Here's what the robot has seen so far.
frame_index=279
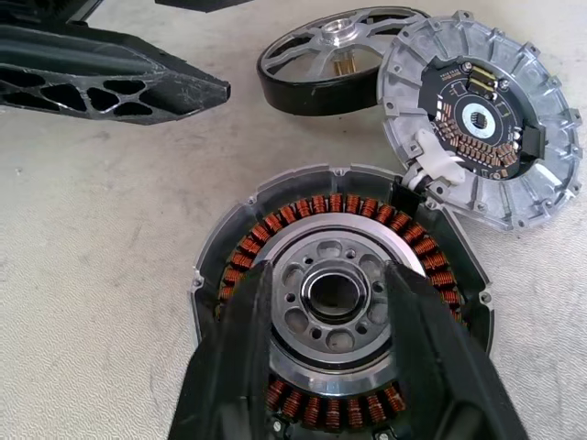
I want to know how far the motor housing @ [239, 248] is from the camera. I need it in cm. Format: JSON {"estimate_cm": 12.6}
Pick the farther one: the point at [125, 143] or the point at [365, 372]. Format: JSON {"estimate": "point at [125, 143]"}
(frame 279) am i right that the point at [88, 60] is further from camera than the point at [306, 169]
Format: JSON {"estimate": false}
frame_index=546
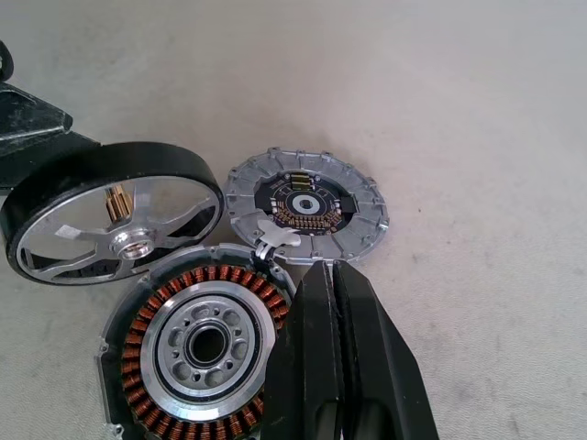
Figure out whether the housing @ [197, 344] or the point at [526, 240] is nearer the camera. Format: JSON {"estimate": "housing @ [197, 344]"}
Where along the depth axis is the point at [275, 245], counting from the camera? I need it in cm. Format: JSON {"estimate_cm": 16.6}
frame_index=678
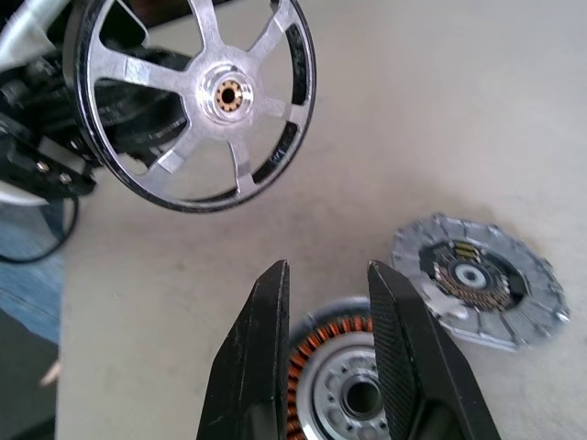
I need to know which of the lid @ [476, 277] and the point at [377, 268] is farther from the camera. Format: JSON {"estimate": "lid @ [476, 277]"}
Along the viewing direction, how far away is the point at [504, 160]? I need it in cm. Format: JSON {"estimate_cm": 26.2}
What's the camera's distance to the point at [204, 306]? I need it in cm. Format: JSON {"estimate_cm": 22.5}
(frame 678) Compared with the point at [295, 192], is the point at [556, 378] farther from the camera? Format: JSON {"estimate": false}
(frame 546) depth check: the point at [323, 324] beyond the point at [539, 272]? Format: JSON {"estimate": false}
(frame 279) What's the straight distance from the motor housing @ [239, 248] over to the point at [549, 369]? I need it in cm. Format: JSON {"estimate_cm": 10.9}
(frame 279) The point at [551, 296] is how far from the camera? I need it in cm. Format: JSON {"estimate_cm": 12.6}
